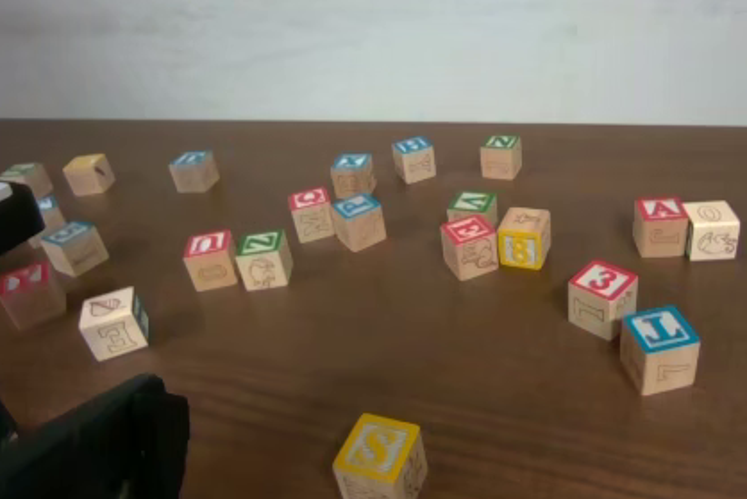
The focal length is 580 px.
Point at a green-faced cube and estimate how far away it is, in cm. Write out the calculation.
Position in the image: (261, 254)
Endpoints: (236, 265), (289, 256)
Apparent size = sqrt((289 - 236)^2 + (265 - 256)^2) = 54 px
Real size: about 3.7 cm
Distance from the camera = focal length * real size / apparent size = 580 * 3.7 / 54 = 39.7 cm
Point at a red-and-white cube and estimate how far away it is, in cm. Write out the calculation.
Position in the image: (603, 287)
Endpoints: (590, 331), (612, 267)
Apparent size = sqrt((612 - 590)^2 + (331 - 267)^2) = 68 px
Real size: about 4.0 cm
Distance from the camera = focal length * real size / apparent size = 580 * 4.0 / 68 = 34.1 cm
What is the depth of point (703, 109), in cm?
58.3
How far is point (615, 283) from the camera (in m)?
0.338
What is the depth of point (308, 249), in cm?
45.8
